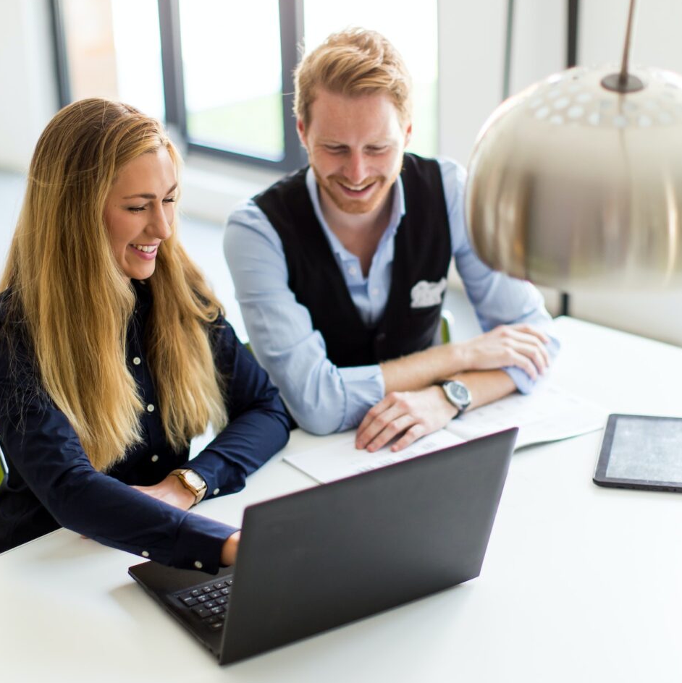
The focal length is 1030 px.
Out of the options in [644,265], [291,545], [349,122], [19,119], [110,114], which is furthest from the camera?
[19,119]

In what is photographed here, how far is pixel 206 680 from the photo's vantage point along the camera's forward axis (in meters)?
1.25

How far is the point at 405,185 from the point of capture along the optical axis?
7.43 feet

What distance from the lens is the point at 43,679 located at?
124cm

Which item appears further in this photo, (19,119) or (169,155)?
(19,119)

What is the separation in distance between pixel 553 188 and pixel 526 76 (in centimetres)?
255

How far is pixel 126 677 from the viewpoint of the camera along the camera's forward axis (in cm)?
125

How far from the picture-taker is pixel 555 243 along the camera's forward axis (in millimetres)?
929

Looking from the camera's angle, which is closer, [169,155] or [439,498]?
[439,498]

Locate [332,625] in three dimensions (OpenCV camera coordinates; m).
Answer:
(-0.01, 0.37, 1.34)

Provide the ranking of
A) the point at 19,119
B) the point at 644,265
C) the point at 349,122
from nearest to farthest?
the point at 644,265, the point at 349,122, the point at 19,119

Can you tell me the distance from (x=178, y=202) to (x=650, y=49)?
168 cm

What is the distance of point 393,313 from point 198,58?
11.6 feet

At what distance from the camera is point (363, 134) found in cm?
203

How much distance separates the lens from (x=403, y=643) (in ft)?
4.32

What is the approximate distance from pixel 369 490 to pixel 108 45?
4.99 meters

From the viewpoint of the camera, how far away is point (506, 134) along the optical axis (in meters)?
0.96

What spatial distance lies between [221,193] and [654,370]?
9.96ft

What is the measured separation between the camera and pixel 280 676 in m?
1.25

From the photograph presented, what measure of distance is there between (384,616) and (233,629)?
0.75 ft

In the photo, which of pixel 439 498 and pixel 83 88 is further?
pixel 83 88

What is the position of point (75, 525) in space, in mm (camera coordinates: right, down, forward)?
(-391, 272, 1517)

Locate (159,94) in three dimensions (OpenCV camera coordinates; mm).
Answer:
(-995, -1356, 5634)
